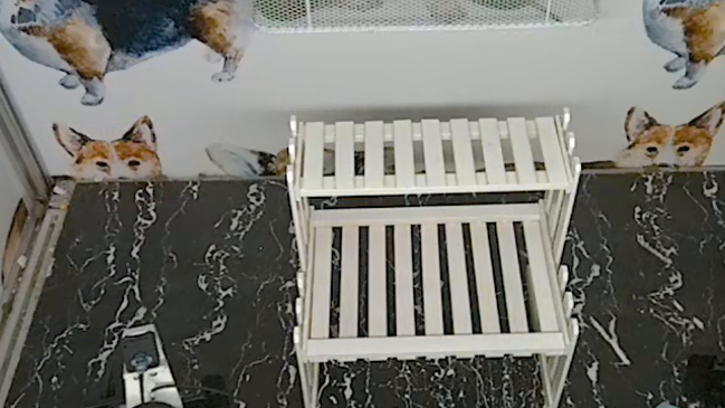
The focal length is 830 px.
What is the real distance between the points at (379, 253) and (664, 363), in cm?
38.3
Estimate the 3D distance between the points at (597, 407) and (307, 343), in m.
0.365
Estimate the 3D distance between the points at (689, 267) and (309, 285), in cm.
53.3
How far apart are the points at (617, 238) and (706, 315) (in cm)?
16.3
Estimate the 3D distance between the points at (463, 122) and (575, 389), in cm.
35.6
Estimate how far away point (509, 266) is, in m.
0.973
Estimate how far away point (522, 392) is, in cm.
101.0
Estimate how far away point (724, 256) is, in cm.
114.9
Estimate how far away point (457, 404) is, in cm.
100.4
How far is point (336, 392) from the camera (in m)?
1.011
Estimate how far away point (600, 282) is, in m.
1.121
